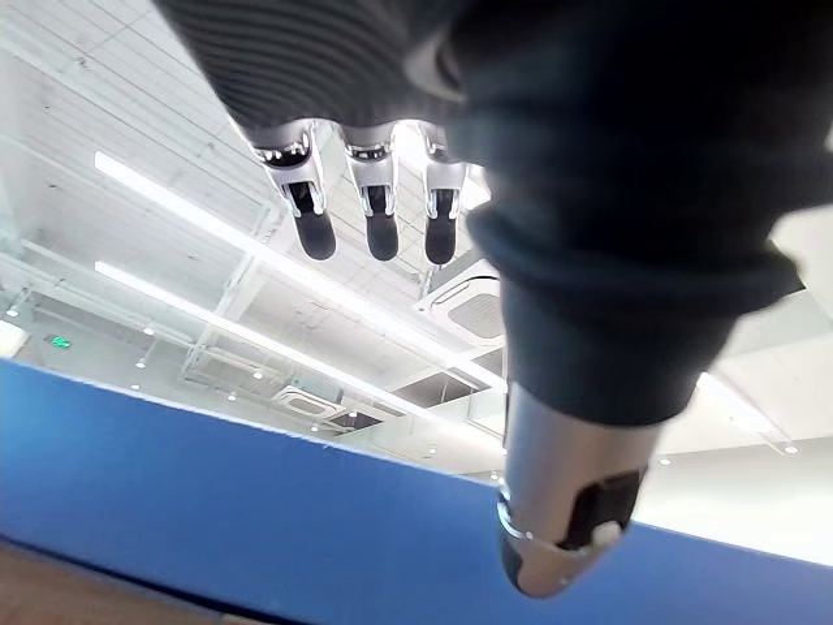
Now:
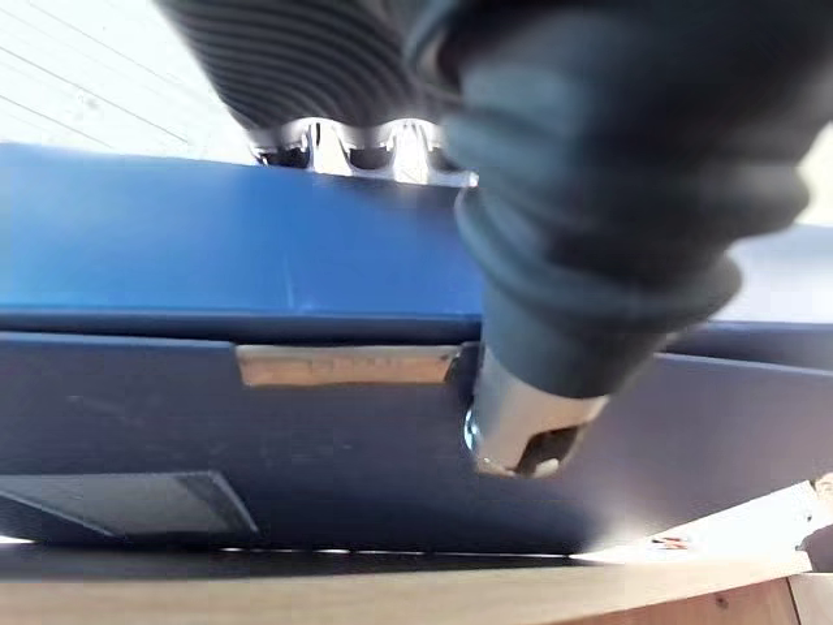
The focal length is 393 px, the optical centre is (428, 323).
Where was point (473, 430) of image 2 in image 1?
on the gripper
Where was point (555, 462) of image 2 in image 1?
on the gripper
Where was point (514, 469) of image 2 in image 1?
on the gripper
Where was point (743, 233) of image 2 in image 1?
on the gripper
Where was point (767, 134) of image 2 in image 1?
on the gripper
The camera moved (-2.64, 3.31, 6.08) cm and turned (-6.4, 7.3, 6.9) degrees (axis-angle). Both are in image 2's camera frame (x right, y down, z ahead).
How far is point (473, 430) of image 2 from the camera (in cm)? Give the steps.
Same point in image 1: it moves with the camera, so can't triangulate
Depth ≈ 9.6 cm
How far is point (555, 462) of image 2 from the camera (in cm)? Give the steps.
Same point in image 1: it moves with the camera, so can't triangulate
Depth ≈ 9.3 cm
